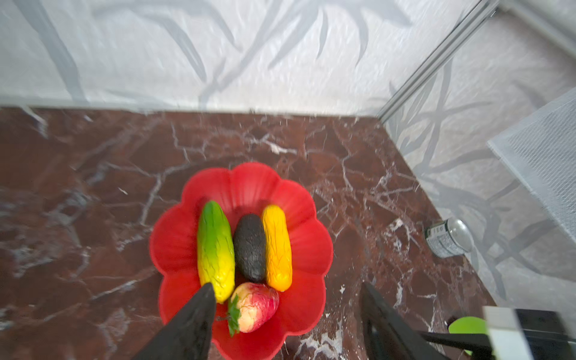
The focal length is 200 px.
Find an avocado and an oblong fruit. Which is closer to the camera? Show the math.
Avocado: pixel (249, 240), depth ≈ 28.8 cm
Oblong fruit: pixel (217, 264), depth ≈ 25.8 cm
Depths: 25.8 < 28.8
Closer: oblong fruit
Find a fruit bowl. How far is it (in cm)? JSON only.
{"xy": [247, 188], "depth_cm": 35.5}
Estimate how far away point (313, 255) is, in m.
0.34
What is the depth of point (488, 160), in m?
0.52
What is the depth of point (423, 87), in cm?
62.3
